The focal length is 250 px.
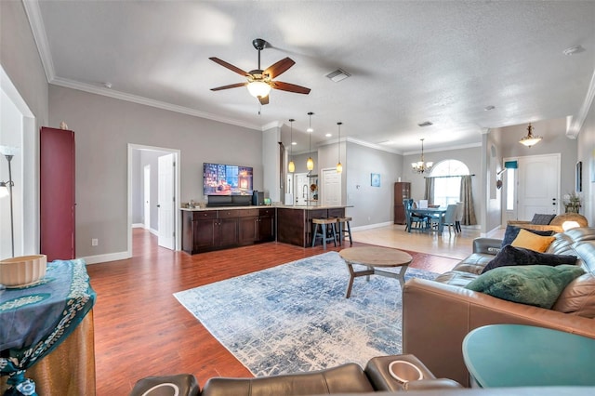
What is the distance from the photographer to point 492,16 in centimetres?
234

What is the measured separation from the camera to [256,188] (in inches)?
245

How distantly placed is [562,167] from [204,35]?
9787 millimetres

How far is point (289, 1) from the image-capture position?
2.19 m

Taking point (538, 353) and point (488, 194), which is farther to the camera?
point (488, 194)

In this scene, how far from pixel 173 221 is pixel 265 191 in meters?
2.23

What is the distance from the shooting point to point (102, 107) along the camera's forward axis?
411 cm

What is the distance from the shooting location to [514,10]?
226 centimetres

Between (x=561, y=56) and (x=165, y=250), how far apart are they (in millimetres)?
6763

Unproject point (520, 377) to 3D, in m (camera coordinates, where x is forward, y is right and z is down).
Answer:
(0.77, 0.69, 0.56)

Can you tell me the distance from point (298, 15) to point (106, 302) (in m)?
3.47

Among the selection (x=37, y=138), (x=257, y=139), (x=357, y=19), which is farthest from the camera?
(x=257, y=139)

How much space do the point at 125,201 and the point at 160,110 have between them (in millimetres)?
1816

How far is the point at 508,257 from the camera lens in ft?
5.34

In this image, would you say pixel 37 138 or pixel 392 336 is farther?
pixel 37 138

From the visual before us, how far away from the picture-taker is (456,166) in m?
8.71

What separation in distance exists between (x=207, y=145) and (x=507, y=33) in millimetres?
5013

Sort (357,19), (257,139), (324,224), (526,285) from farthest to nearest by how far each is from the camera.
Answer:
(257,139) > (324,224) > (357,19) > (526,285)

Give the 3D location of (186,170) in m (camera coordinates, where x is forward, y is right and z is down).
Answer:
(5.09, -2.28, -0.56)

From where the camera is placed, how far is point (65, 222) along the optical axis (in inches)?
114

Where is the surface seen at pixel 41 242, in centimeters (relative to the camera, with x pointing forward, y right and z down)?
(280, -289, 50)

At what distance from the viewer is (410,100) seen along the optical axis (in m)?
4.50

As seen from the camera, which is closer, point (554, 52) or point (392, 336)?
point (392, 336)
